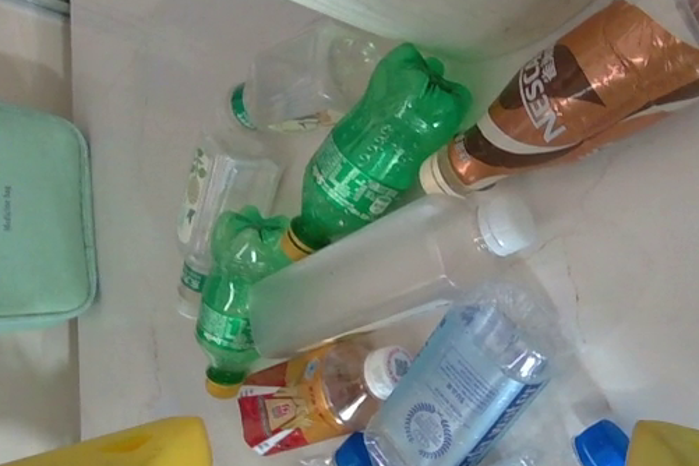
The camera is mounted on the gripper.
Question: Trimming the picture from its left side, which would disappear sooner: the green bottle at [244, 242] or the white cap at [505, 221]?
Answer: the green bottle

Question: A box must be placed so both the white cap at [505, 221] and the green bottle at [244, 242] are to its right in the image. Which one should it sit just beside, the white cap at [505, 221] or the green bottle at [244, 242]?
Answer: the green bottle

